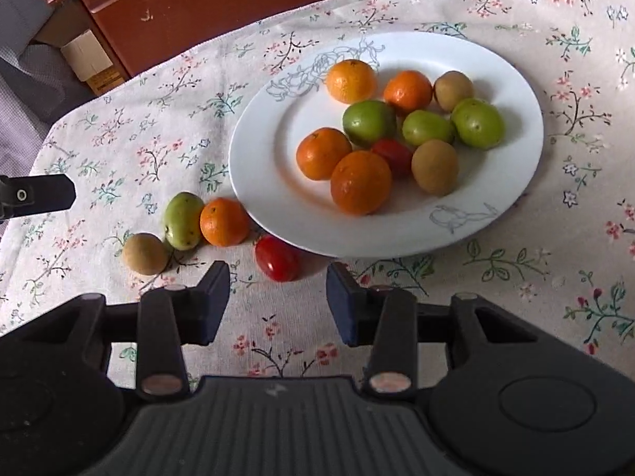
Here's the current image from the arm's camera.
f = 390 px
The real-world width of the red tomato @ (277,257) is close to 1.0 inches.
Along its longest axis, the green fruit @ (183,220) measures 1.4 inches.
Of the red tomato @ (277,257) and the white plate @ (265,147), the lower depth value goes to the red tomato.
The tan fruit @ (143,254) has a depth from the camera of 8.6 inches.
